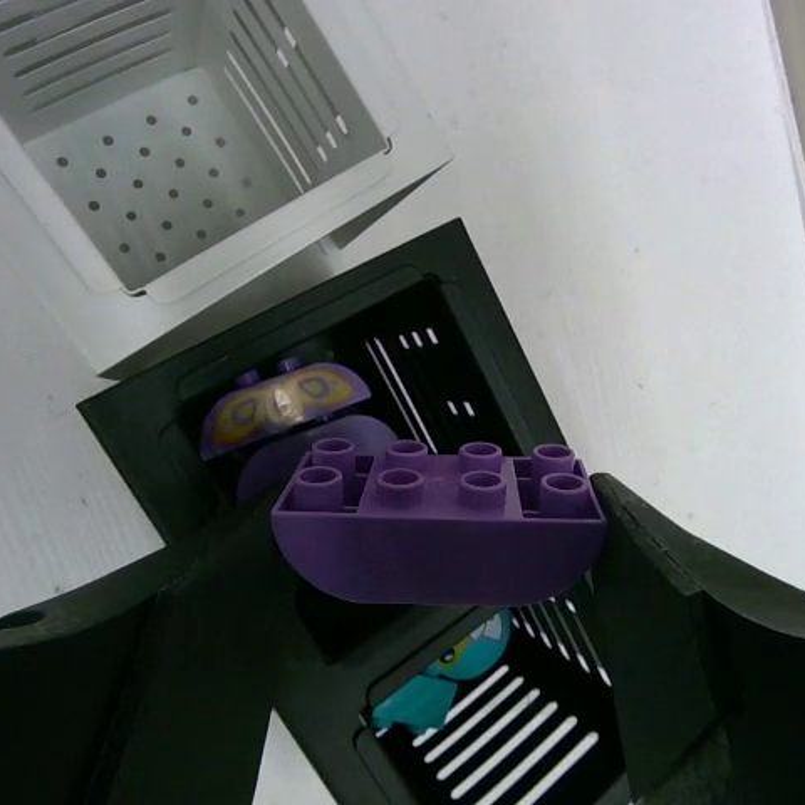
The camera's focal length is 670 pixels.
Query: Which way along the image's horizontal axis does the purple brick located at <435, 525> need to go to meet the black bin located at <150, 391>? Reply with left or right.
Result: left
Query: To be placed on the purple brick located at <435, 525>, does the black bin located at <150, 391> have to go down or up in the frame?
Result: down
